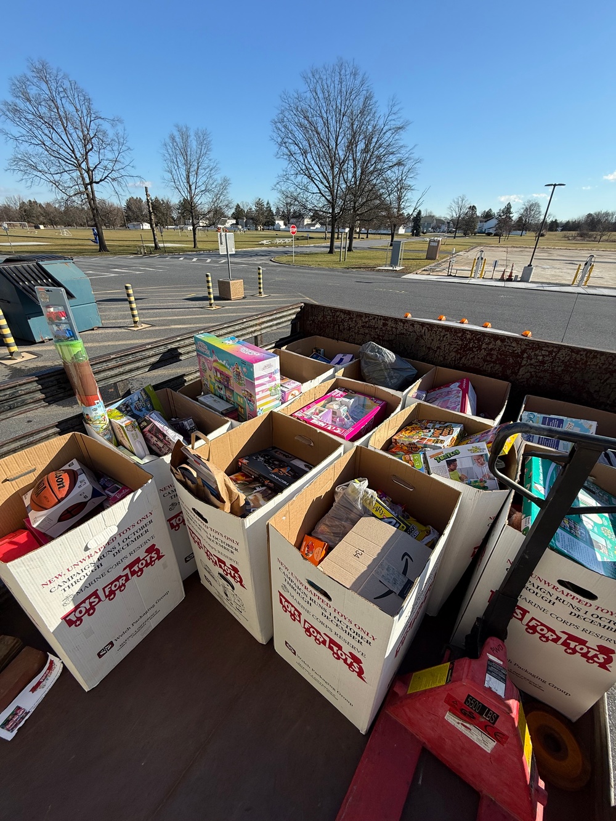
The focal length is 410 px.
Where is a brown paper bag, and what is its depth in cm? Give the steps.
Position in the image: (197, 483)
Endpoints: (174, 446), (243, 515)
Span in the image = sqrt((243 - 174)^2 + (515 - 446)^2) = 98 px
True span: about 32.0 cm
Depth = focal length * true span / span in the image = 410 * 32.0 / 98 = 133.9 cm
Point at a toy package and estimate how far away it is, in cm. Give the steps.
Position in the image: (344, 413)
Endpoints: (292, 414), (386, 413)
Span in the image = sqrt((386 - 292)^2 + (414 - 413)^2) = 94 px
True span: about 44.7 cm
Depth = focal length * true span / span in the image = 410 * 44.7 / 94 = 195.0 cm
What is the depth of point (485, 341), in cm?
223.8
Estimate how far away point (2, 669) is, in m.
1.414
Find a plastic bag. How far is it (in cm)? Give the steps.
Position in the image: (342, 512)
Endpoints: (324, 541), (364, 478)
Span in the image = sqrt((364 - 324)^2 + (541 - 478)^2) = 75 px
True span: about 27.2 cm
Depth = focal length * true span / span in the image = 410 * 27.2 / 75 = 148.7 cm
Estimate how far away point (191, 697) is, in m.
1.396
